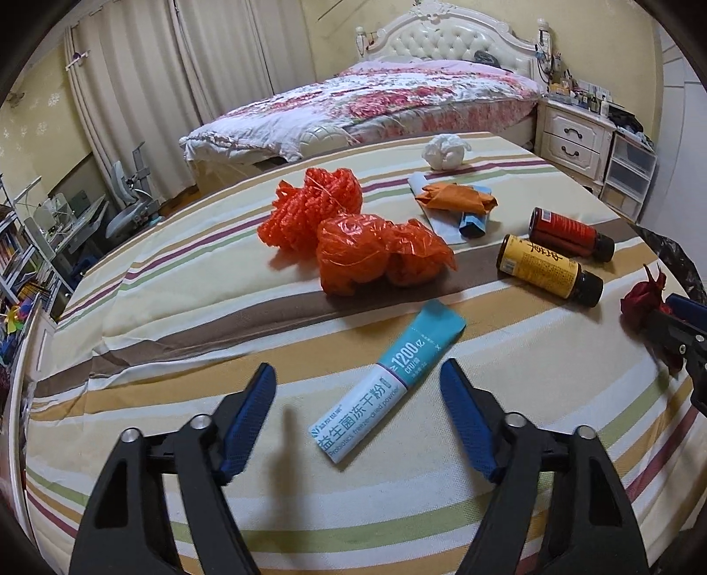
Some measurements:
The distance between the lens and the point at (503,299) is 13.9 cm.
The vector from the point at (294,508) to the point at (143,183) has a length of 236.1 cm.
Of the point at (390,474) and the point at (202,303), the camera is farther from the point at (202,303).
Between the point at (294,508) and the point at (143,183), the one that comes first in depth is the point at (294,508).
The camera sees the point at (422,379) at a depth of 12.1 cm.
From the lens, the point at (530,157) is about 25.6 cm away.
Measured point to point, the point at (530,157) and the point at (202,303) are 38.7 cm apart.
